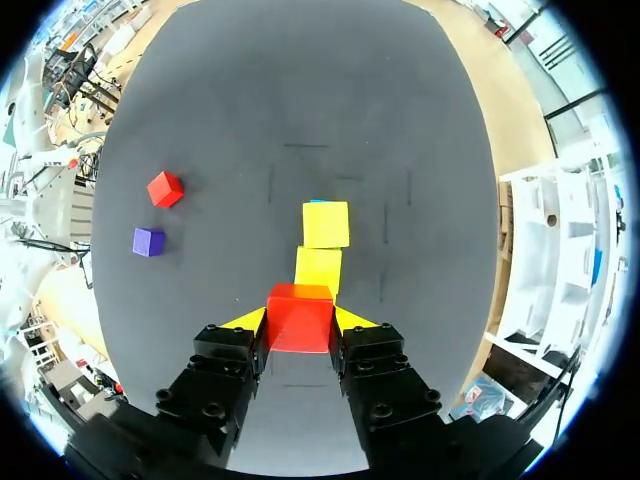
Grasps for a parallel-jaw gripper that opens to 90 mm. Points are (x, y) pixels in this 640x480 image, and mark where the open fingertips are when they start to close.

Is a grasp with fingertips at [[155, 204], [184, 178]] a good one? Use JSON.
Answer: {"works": true}

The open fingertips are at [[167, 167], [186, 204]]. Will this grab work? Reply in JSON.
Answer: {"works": true}

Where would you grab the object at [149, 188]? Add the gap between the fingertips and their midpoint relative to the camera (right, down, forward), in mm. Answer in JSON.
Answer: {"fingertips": [[168, 167], [176, 213]], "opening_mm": 63, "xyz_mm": [-165, -53, 218]}

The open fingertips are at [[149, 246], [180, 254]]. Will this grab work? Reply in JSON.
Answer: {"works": false, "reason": "finger_hits_object"}

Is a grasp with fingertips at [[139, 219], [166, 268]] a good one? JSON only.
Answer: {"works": true}

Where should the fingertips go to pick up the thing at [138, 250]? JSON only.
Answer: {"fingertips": [[151, 215], [156, 267]]}

